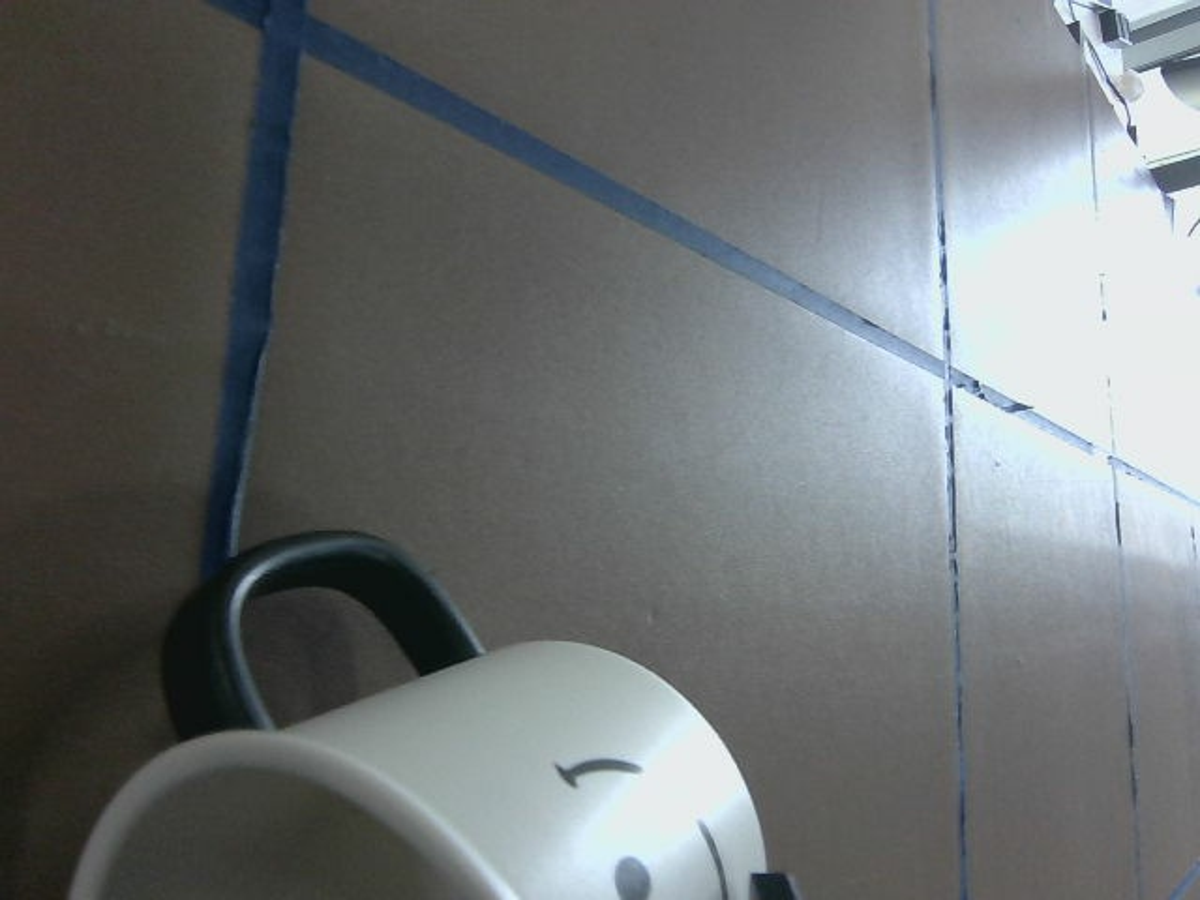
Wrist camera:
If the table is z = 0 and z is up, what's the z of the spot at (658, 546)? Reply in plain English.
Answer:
Its height is 0.000 m.
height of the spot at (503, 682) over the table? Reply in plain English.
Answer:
Its height is 0.071 m.
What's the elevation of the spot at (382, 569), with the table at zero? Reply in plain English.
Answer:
It's 0.015 m up.
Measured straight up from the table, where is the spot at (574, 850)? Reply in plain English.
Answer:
Its height is 0.097 m.
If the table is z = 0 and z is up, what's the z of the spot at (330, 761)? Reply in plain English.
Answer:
It's 0.079 m up.
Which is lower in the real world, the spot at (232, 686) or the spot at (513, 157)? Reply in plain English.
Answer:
The spot at (513, 157) is lower.
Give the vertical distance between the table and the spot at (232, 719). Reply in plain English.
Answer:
It's 0.038 m up.
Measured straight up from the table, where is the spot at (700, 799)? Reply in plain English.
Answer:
It's 0.090 m up.
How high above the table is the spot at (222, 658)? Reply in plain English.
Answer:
Its height is 0.032 m.
